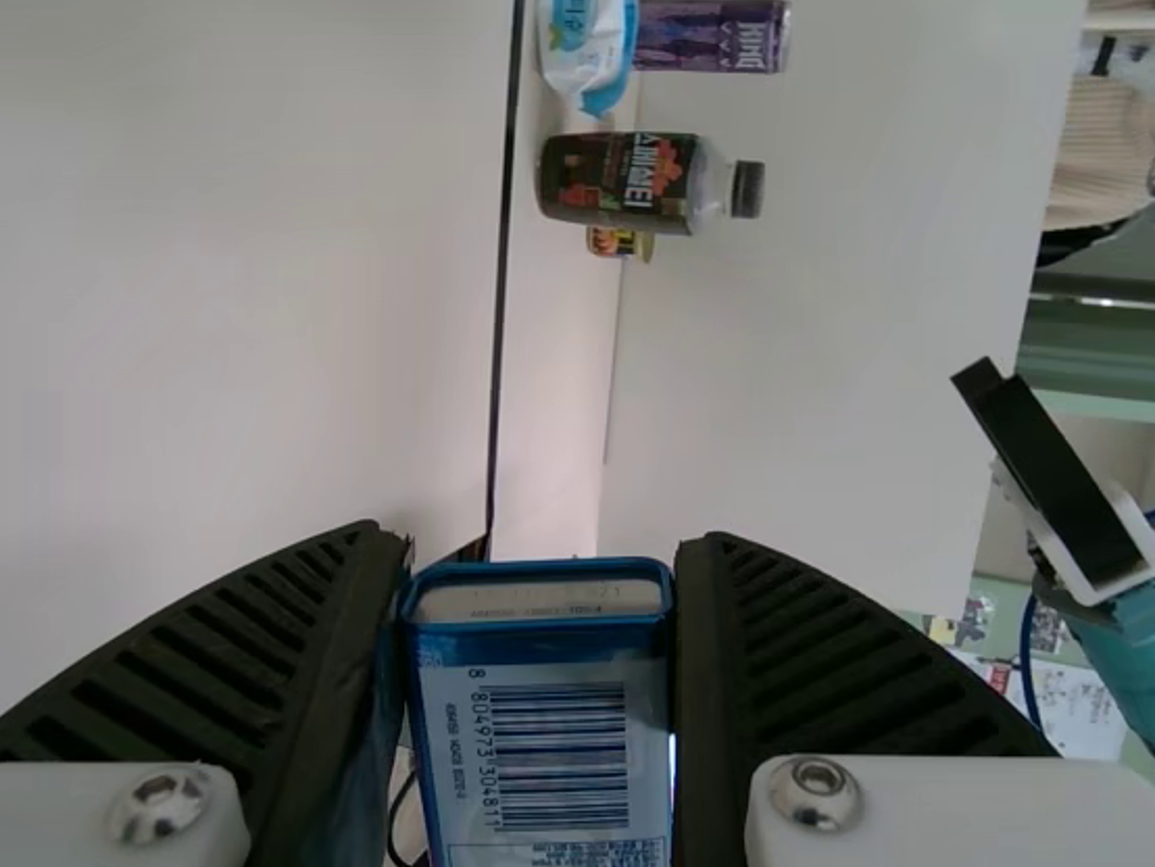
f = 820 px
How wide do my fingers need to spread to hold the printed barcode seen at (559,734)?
roughly 18 mm
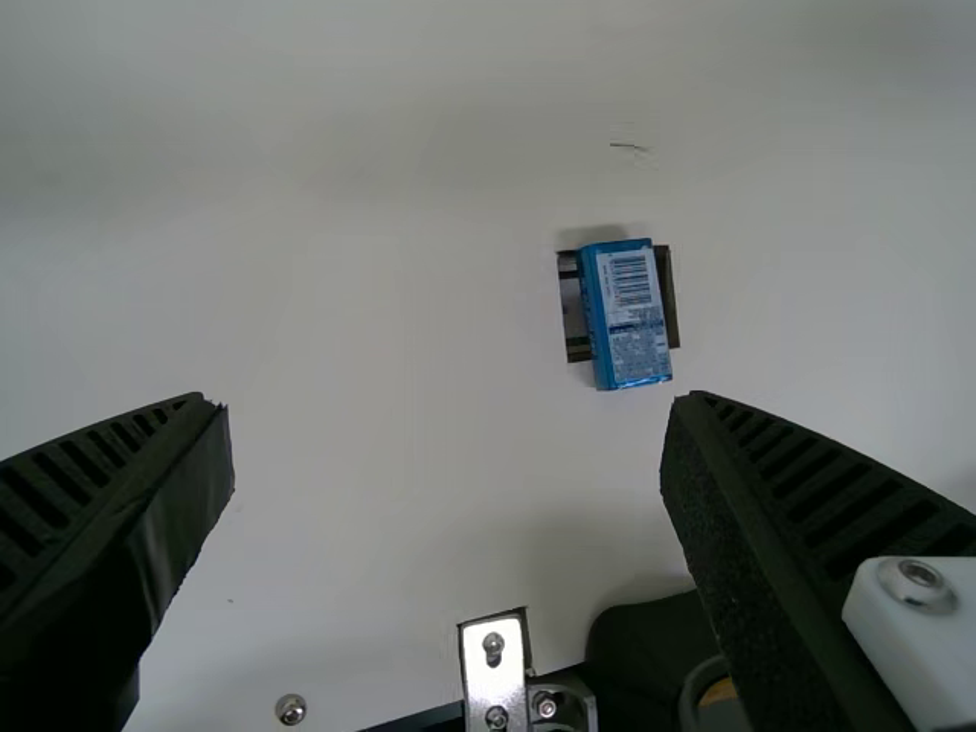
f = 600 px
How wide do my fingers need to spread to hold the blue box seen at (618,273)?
roughly 40 mm
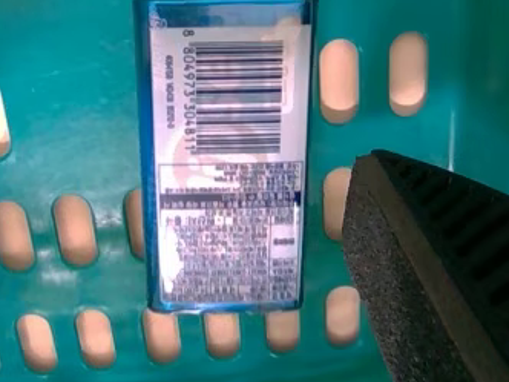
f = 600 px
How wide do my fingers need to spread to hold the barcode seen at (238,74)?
roughly 20 mm
